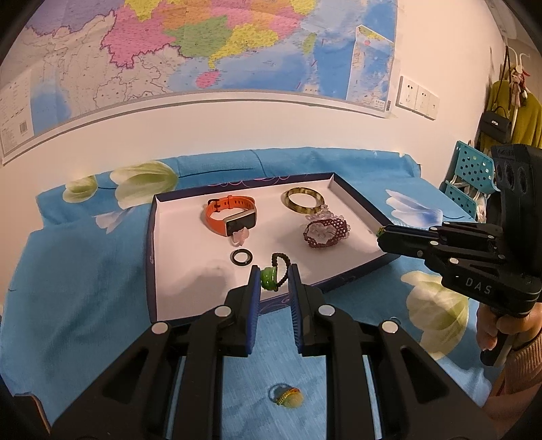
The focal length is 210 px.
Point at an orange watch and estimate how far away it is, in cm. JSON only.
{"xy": [224, 226], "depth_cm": 23.4}
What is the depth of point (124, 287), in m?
0.17
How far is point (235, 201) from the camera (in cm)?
28.5
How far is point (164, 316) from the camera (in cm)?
15.4
